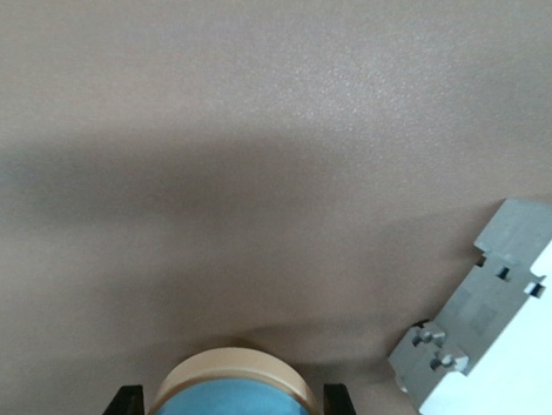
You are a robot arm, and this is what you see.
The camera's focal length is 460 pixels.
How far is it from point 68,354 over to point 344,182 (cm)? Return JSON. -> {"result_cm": 11.7}
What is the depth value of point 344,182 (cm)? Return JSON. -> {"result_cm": 15.7}
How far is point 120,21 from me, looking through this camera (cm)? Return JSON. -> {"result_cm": 14.7}
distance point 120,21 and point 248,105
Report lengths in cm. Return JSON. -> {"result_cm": 4.8}
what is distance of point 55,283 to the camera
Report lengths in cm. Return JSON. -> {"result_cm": 15.7}
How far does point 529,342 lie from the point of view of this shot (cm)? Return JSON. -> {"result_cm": 13.0}
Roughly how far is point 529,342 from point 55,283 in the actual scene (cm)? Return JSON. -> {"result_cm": 15.4}
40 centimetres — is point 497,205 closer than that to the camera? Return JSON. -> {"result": true}
